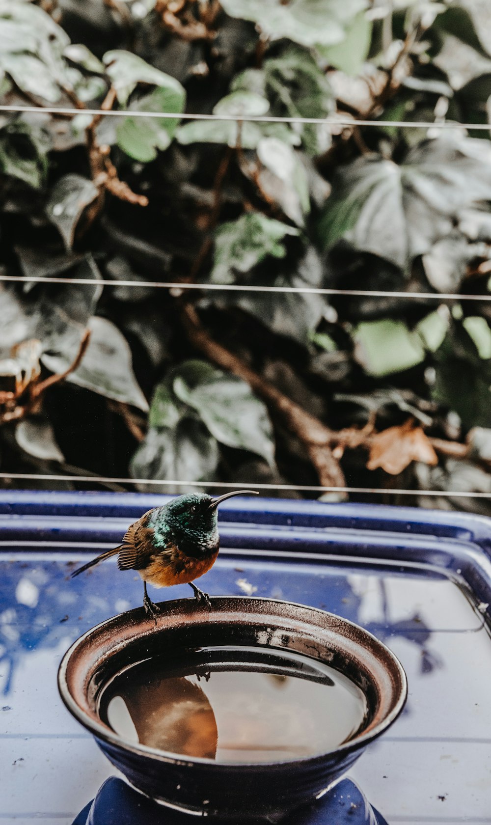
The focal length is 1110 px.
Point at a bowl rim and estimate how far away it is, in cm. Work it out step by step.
Position in the image: (208, 761)
Opposite edges: (59, 692), (406, 697)
Apparent span = sqrt((406 - 59)^2 + (697 - 692)^2) = 347 px
Actual span: about 16.2 cm
Distance from the camera = focal length * actual span / apparent span = 1110 * 16.2 / 347 = 51.8 cm
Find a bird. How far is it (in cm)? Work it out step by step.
Position in the image: (171, 544)
Opposite edges: (72, 576), (255, 490)
Apparent span = sqrt((255 - 72)^2 + (576 - 490)^2) = 202 px
Actual span: about 11.5 cm
Distance from the camera = focal length * actual span / apparent span = 1110 * 11.5 / 202 = 63.2 cm
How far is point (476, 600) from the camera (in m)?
0.768
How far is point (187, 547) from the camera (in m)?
0.625
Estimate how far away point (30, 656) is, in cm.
67.3
